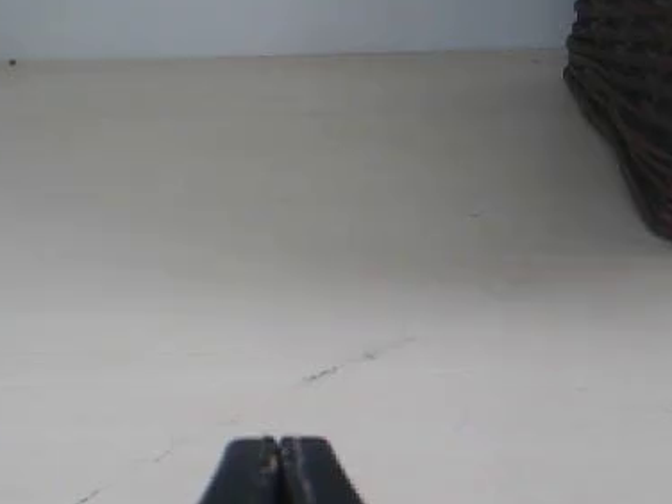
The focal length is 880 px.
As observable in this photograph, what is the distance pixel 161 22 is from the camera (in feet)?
2.178

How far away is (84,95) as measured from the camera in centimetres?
62.5

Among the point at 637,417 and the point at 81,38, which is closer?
the point at 637,417

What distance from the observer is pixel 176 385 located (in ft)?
1.241

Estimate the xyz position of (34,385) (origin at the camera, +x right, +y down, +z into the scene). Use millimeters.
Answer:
(-132, 58, 376)

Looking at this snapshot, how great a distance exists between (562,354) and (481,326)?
0.038 metres

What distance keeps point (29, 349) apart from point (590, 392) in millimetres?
247

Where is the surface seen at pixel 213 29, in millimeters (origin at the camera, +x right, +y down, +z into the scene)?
(-93, -169, 668)

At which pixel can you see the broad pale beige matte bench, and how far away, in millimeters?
(59, 236), 474 millimeters

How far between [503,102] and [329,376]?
29.3 cm

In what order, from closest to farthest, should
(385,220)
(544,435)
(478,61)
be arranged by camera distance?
1. (544,435)
2. (385,220)
3. (478,61)

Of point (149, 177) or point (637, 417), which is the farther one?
point (149, 177)

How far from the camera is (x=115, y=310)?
421 millimetres

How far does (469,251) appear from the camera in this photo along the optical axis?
46.3 cm

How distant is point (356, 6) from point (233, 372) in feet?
1.204

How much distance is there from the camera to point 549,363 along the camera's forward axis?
15.37 inches

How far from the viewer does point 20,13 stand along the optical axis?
65.7 centimetres

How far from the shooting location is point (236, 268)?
451 millimetres
